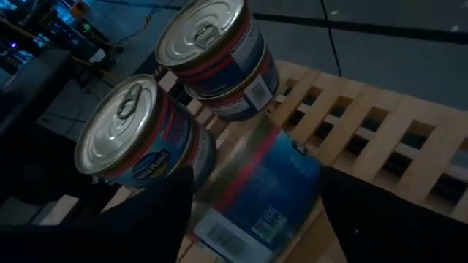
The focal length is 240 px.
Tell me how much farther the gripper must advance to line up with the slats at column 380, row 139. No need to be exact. approx. 5 cm
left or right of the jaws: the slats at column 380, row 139 right
